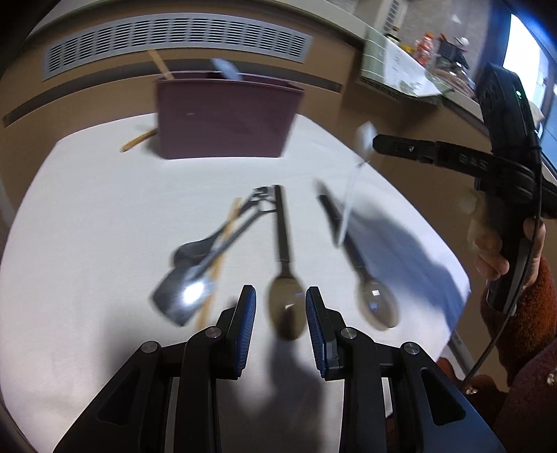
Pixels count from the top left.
**How far away from the viewer does pixel 355,184 sit? Round it.**
~31 cm

**How far back from the lens is pixel 354,336? Round it.**
~7 cm

**closest to cam between pixel 132,98 and pixel 301,328?**
pixel 301,328

**I'm trying to tell which is farther from the camera, pixel 185,306 or pixel 212,154.**
pixel 212,154

**depth of pixel 332,306
Round it.**
~16 cm

**If you measured straight from pixel 354,336 to pixel 301,328 with a ruler, what would you get? Round it.**
~8 cm

**Distance from pixel 185,306 to pixel 332,306? Round it.**
~11 cm

**How far apart are pixel 212,154 and pixel 132,98 in real space, point to point? Round it.**
~26 cm

